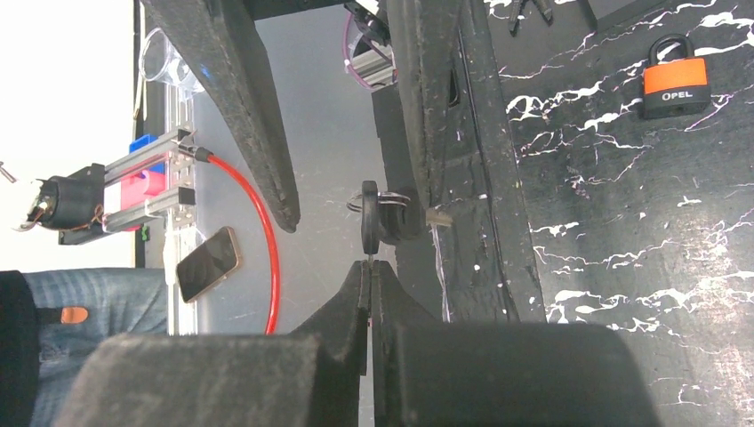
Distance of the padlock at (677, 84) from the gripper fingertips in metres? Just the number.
0.334
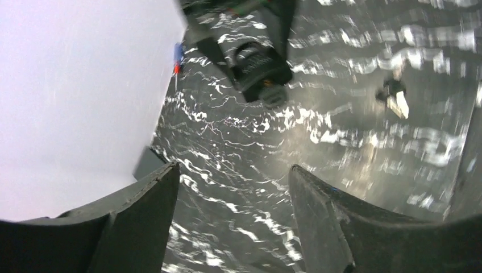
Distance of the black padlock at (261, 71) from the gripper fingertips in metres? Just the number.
0.132
